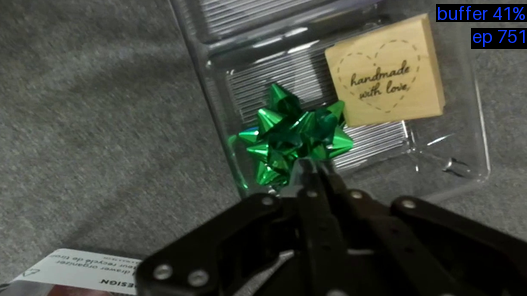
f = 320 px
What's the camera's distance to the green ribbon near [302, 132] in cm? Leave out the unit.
18
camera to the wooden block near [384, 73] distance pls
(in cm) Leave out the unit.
17
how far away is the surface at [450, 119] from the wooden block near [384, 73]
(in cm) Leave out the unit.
9
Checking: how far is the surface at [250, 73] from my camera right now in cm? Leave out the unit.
20
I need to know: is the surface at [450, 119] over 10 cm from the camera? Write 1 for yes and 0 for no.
1
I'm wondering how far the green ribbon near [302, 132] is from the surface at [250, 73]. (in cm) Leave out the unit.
6
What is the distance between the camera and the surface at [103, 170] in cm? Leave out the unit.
21
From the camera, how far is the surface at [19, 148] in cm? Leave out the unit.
20
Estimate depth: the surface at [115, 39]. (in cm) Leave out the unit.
19
